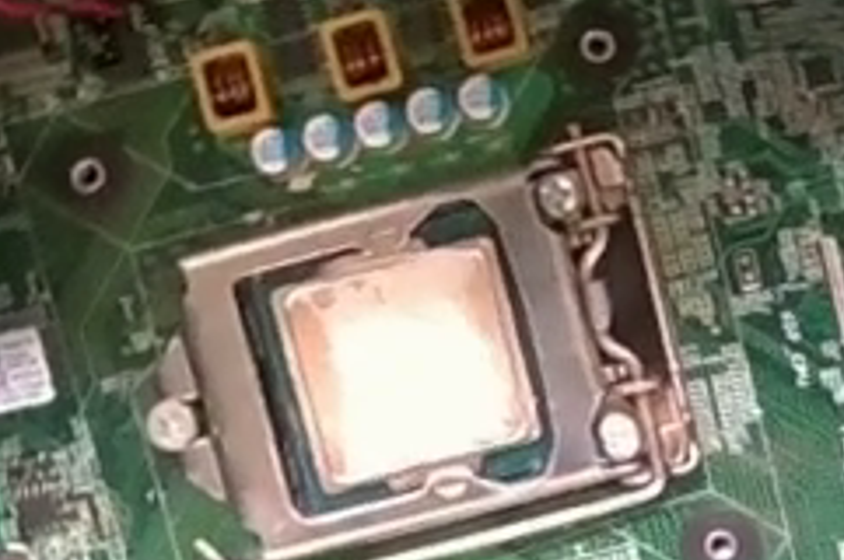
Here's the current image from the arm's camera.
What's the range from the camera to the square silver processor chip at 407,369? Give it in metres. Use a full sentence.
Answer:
From where the picture was taken, the square silver processor chip at 407,369 is about 0.196 m away.
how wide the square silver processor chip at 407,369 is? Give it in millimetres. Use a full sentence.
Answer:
Edge to edge, the square silver processor chip at 407,369 spans 33 mm.
